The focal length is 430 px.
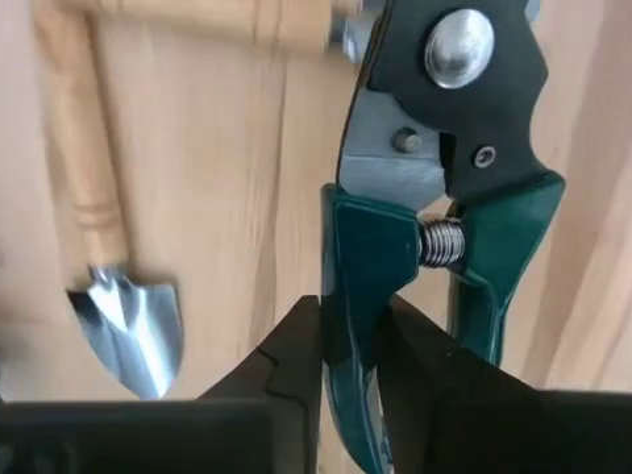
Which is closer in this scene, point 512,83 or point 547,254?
point 512,83

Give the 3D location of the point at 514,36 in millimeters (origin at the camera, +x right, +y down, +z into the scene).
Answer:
(33, -34, 72)

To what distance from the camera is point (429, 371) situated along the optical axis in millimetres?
67

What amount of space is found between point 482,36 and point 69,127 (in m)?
0.139

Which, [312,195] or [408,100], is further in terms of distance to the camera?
[312,195]

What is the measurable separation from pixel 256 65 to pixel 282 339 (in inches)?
4.44

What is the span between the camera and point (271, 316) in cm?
19.4

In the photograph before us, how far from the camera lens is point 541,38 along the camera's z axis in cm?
15.5

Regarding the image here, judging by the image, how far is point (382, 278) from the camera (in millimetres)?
90

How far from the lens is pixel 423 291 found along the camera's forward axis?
0.630 feet

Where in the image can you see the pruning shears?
(440, 224)

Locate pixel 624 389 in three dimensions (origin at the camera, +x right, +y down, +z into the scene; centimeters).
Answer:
(15.8, 7.8, 21.9)

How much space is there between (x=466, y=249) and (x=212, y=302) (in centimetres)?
12.8

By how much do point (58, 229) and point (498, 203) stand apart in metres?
0.168

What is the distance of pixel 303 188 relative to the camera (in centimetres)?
17.2

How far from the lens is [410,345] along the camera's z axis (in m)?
0.076

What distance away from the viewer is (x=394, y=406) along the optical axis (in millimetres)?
83

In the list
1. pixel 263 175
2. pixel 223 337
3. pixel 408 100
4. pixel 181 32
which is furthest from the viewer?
pixel 223 337
